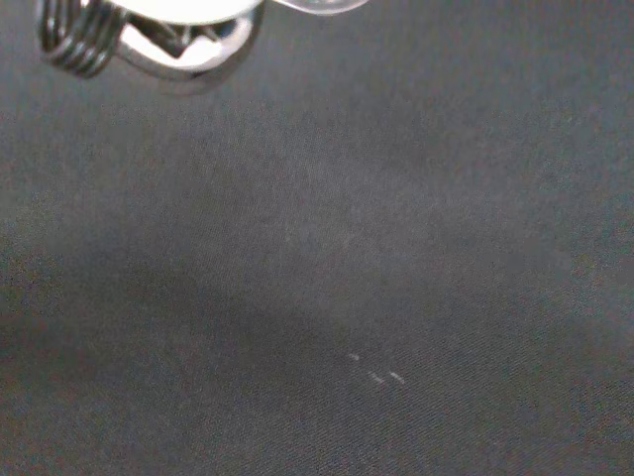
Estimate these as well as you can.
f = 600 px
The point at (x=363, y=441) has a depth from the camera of 7.3 inches.
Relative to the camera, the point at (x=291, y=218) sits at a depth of 8.4 inches.
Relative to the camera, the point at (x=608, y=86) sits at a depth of 10.2 inches.
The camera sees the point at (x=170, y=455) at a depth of 6.9 inches.
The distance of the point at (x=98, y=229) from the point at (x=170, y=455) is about 3.0 inches.
